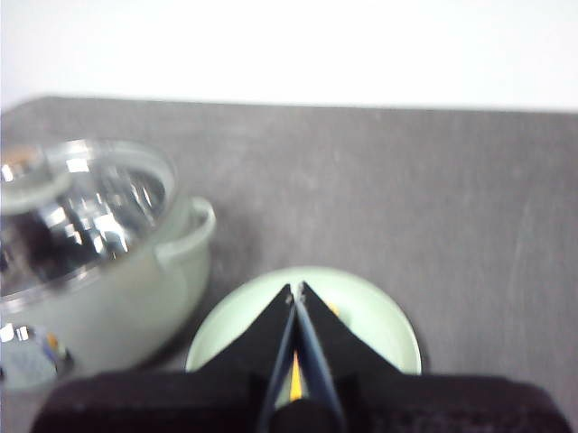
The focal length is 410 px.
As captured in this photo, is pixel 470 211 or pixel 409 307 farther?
pixel 470 211

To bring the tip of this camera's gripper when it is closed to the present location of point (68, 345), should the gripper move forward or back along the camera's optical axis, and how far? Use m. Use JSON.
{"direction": "forward", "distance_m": 0.177}

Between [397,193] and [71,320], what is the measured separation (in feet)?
1.35

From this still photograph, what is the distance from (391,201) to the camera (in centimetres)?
54.5

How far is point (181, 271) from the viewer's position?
14.50 inches

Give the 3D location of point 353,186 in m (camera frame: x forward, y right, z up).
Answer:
(0.583, 0.082, 0.042)

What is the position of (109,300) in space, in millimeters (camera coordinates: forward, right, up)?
(315, -144, -66)

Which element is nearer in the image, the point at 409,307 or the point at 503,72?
the point at 409,307

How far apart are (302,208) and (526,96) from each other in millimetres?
452

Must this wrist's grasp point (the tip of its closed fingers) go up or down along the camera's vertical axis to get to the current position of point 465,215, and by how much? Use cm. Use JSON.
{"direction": "up", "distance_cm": 2.6}

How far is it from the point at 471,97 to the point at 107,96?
80.5cm

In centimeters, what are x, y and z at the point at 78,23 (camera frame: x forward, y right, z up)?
(87.7, -46.8, 41.2)

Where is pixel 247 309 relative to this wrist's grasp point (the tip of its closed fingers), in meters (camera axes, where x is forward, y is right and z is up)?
(0.279, -0.049, -0.070)

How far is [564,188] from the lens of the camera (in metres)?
0.53

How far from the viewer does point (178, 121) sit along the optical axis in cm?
82.5

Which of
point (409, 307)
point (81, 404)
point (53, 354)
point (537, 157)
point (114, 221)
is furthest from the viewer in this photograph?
point (537, 157)

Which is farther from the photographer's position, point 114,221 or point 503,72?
point 503,72

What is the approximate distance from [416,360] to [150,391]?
1.073ft

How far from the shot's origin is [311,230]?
52.0cm

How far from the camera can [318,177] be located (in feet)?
2.01

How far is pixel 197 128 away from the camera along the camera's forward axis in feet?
2.58

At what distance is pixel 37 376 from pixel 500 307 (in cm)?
40.8

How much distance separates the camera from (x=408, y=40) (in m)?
0.69

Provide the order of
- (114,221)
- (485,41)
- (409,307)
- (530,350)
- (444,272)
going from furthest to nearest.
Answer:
(485,41), (114,221), (444,272), (409,307), (530,350)

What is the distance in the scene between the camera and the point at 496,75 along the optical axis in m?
0.69

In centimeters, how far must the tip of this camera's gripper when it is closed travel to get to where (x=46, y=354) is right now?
26.3

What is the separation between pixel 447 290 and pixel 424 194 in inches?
6.53
